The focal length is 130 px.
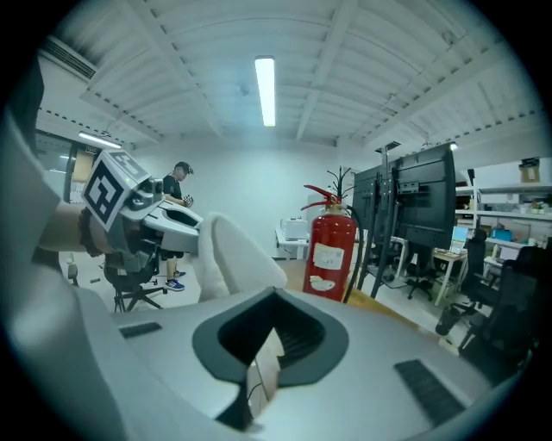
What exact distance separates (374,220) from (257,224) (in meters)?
2.043

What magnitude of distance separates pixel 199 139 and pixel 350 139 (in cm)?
338.0

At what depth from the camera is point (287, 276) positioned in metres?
0.772

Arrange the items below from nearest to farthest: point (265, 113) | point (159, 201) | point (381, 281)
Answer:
point (159, 201)
point (381, 281)
point (265, 113)

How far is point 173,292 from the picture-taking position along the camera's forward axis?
1317 mm

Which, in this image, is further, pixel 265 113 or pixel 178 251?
pixel 265 113

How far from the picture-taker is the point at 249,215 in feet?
8.527

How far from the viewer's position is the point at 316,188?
33.7 cm

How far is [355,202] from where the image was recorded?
1455mm

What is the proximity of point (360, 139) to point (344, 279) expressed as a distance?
10.862 ft

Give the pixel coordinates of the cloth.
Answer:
(229, 249)

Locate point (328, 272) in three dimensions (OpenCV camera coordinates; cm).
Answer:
(13.3, 13.5, 29.7)

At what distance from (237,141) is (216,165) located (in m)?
0.693

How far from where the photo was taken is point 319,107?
1674mm

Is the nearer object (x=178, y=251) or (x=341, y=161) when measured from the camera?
(x=178, y=251)

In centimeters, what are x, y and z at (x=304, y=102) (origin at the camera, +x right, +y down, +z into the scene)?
(46.8, -186.1, 165.4)

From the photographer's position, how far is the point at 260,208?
8.503 ft

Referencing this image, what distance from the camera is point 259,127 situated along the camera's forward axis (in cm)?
244.9
